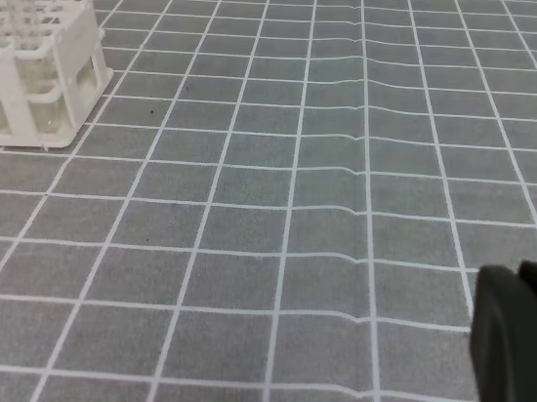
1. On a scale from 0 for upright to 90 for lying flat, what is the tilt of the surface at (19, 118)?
0 degrees.
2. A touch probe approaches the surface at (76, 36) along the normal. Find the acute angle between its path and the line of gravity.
88 degrees.
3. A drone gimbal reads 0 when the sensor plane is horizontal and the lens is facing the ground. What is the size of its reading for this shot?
50 degrees.
